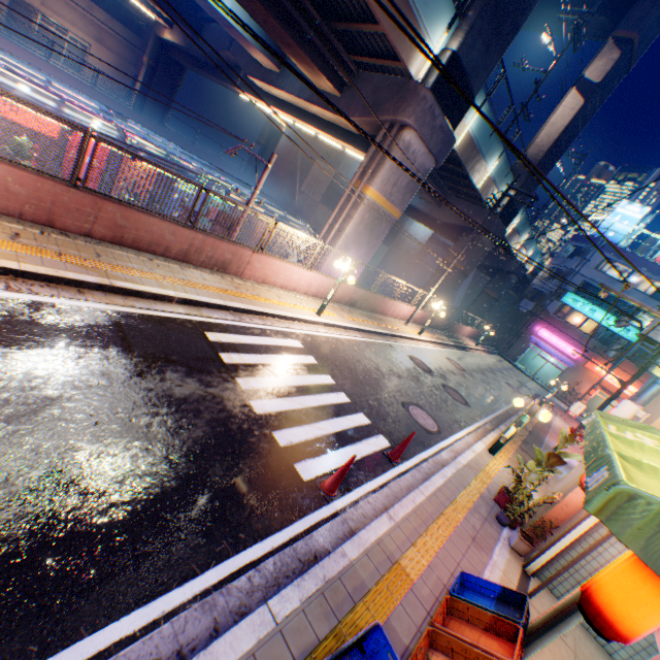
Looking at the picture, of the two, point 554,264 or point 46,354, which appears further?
point 554,264

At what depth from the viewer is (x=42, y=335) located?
16.4ft

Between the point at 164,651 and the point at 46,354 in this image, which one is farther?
the point at 46,354

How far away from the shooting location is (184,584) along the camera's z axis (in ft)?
11.1

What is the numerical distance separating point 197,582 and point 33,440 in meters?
2.41

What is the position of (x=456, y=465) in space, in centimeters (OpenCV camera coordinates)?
(327, 351, 855)

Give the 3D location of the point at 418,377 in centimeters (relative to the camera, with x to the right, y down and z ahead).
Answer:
(368, 200, 1376)

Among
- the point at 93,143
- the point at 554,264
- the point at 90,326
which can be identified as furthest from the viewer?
the point at 554,264

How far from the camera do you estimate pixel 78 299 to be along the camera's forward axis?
610 cm

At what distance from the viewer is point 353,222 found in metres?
15.4

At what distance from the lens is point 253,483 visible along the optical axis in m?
4.89

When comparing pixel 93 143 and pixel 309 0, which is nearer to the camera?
pixel 309 0

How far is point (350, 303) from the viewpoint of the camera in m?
16.3

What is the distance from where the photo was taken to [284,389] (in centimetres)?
743

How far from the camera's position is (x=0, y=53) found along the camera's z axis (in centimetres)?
1531

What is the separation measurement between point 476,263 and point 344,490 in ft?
85.5

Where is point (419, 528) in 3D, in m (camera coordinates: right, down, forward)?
(1.56, 3.46, 5.75)

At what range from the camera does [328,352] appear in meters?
10.7

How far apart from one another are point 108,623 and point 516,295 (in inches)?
2651

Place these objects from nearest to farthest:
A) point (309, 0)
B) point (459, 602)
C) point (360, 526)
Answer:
point (459, 602)
point (360, 526)
point (309, 0)

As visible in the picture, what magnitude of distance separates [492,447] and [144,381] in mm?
10113

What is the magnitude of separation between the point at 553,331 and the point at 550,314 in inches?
80.3

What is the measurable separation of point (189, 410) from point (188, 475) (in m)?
1.21
